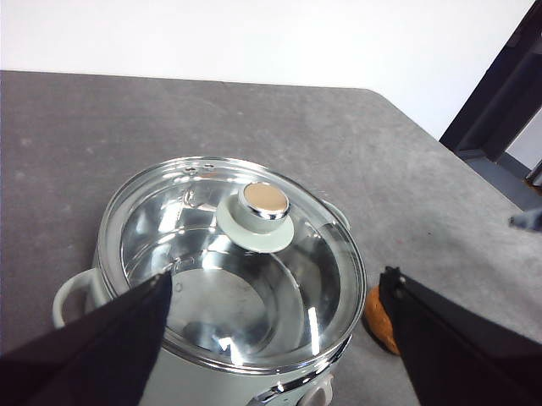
Prompt: Question for the scene: gripper goes 60 centimetres ahead in its facing direction — is the lid at (264, 264) still beyond it? (yes/no)
Response: no

